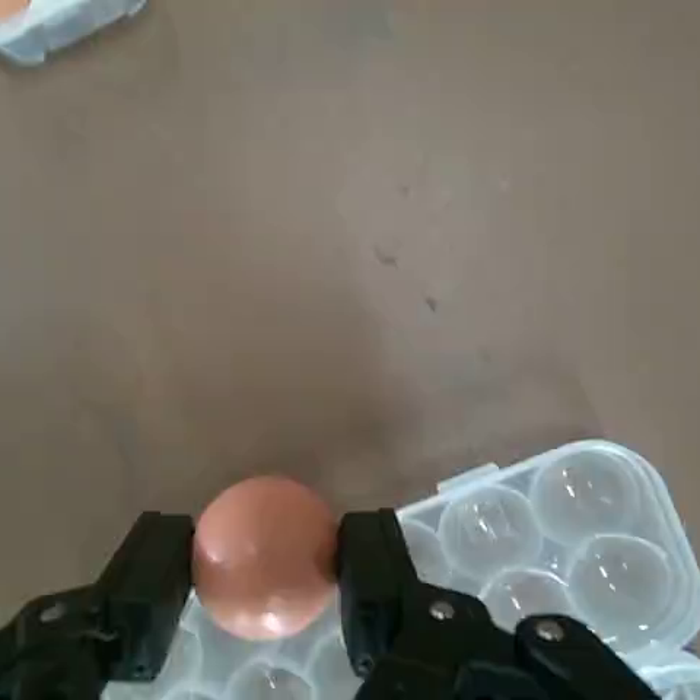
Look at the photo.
For a two-finger grasp, how wide is the brown egg near (266, 533) (mm)? A rough figure will do. 31 mm
What depth does the camera see the brown egg near (266, 533) at (mm)? A rough figure will do. 127 mm
